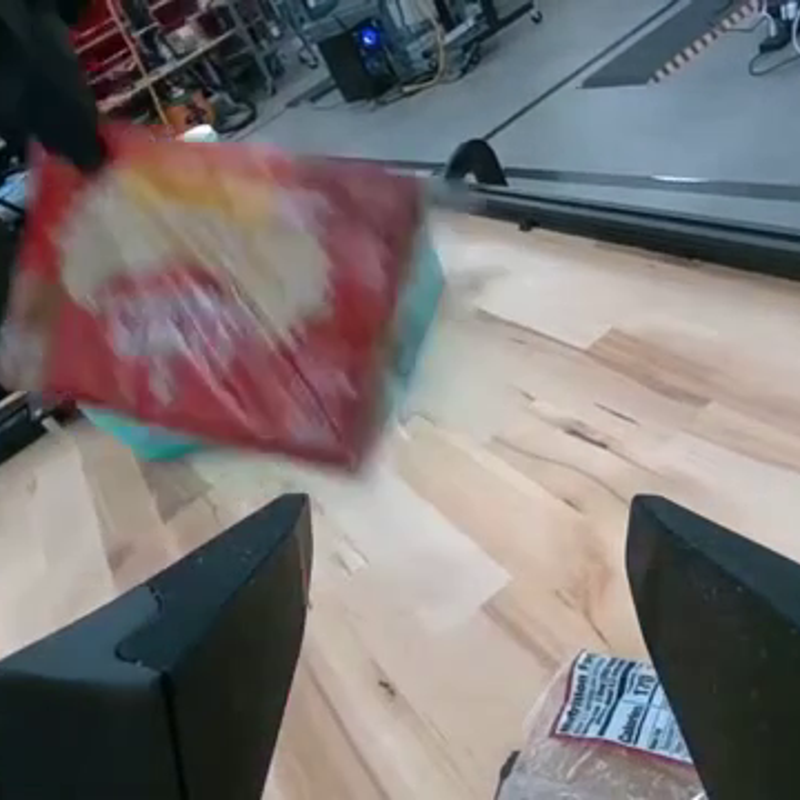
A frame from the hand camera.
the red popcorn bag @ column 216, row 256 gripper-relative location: 2.9 inches to the left, 0.7 inches up, 5.6 inches forward
